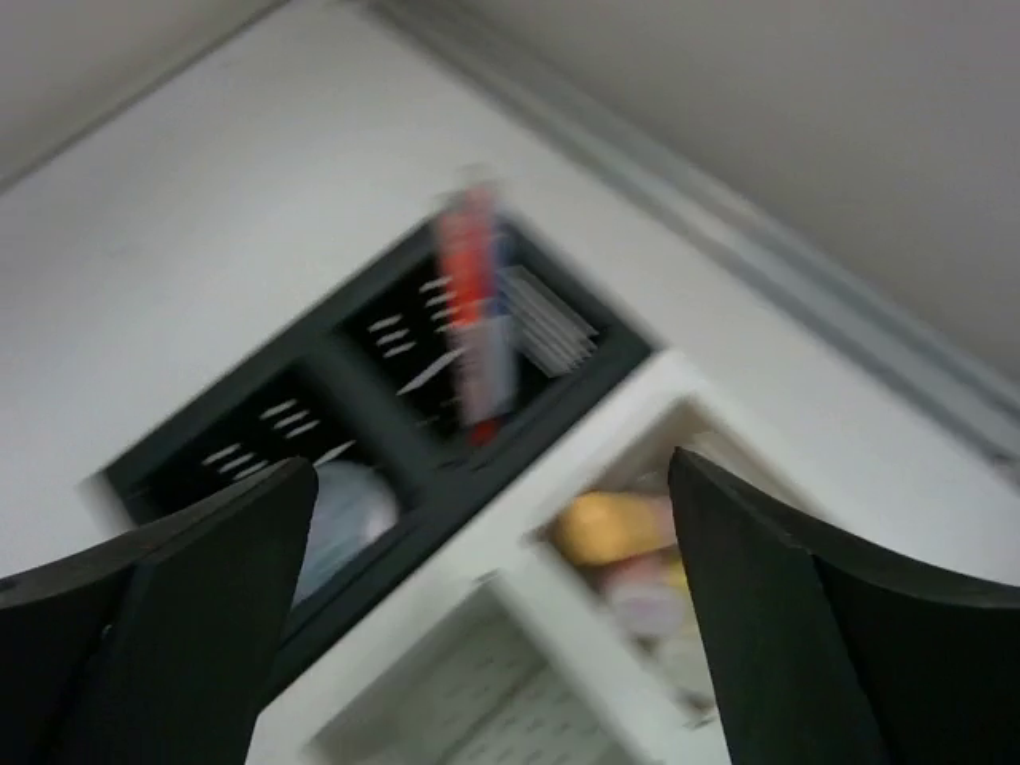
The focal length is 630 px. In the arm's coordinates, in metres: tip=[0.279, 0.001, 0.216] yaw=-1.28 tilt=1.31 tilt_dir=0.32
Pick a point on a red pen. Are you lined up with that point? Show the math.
Red pen: pixel (474, 311)
Spot straight below the gripper: (521, 527)
Gap right in the picture ≈ -0.020 m
Gap up in the picture ≈ 0.093 m
Picture right, in the arm's axes = (cos(yaw), sin(yaw)) = (cos(-1.28), sin(-1.28)) = (0.287, -0.958)
Picture up, in the arm's axes = (-sin(yaw), cos(yaw)) = (0.958, 0.287)
Move = gap right * picture right + gap up * picture up = -0.020 * (0.287, -0.958) + 0.093 * (0.958, 0.287) = (0.083, 0.046) m
New position = tip + move = (0.279, 0.001) + (0.083, 0.046) = (0.362, 0.047) m
Length of the move = sqrt(0.083^2 + 0.046^2) = 0.095 m
Lined up (within 0.02 m)? 0.095 >= 0.02, so no
